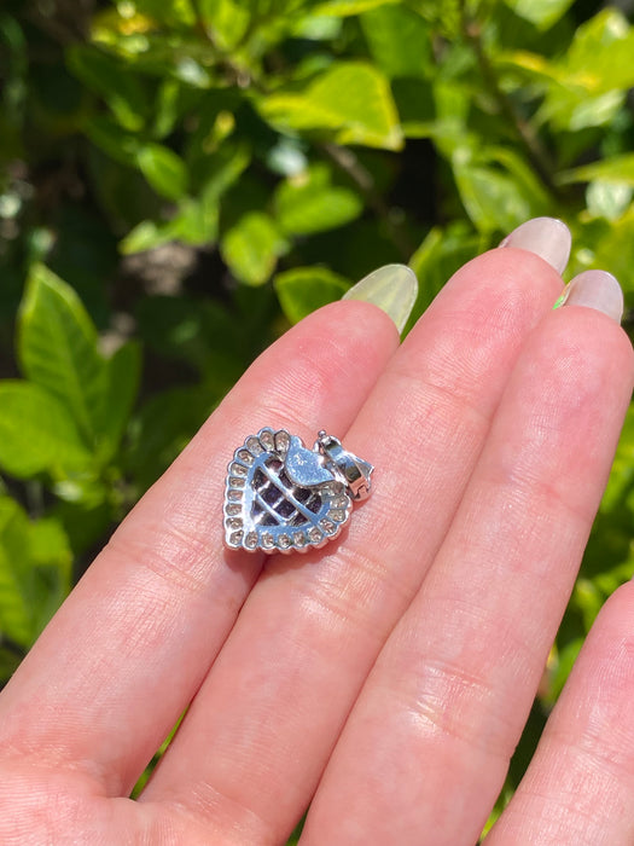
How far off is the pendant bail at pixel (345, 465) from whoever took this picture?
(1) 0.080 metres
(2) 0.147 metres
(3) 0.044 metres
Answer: 2
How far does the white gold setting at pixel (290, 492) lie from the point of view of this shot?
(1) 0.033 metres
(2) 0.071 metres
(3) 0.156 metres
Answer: 3
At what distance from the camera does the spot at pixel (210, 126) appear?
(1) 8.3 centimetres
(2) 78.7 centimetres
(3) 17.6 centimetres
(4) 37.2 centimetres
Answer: 3
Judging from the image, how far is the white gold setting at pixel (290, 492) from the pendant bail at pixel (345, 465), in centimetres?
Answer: 1.1 centimetres
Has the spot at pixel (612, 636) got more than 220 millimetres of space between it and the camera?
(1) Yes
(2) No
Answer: 2
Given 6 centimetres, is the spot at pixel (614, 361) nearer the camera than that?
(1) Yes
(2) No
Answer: 2
